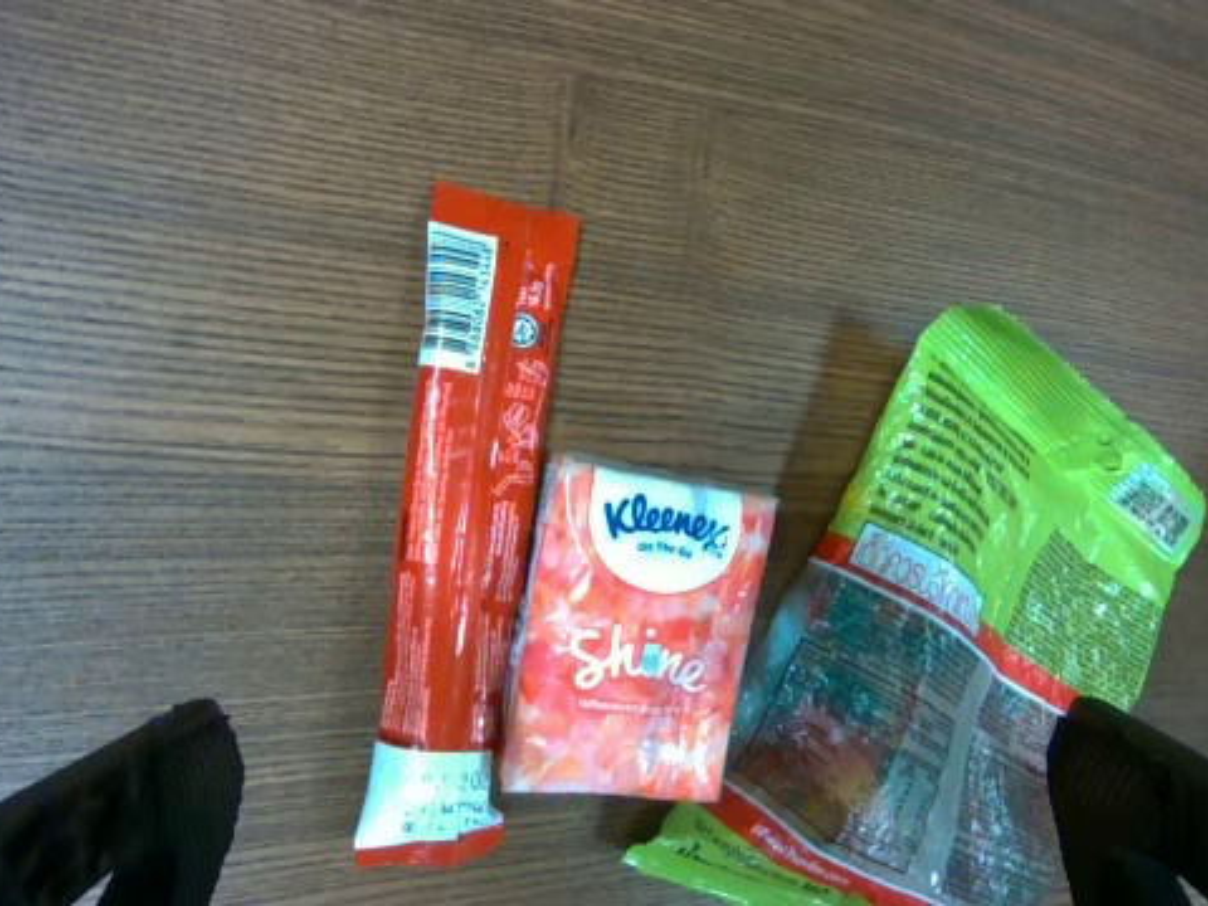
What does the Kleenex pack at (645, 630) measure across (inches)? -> 2.1 inches.
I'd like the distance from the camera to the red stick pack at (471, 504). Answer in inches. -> 7.2 inches.
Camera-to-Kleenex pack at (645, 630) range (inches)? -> 7.1 inches.
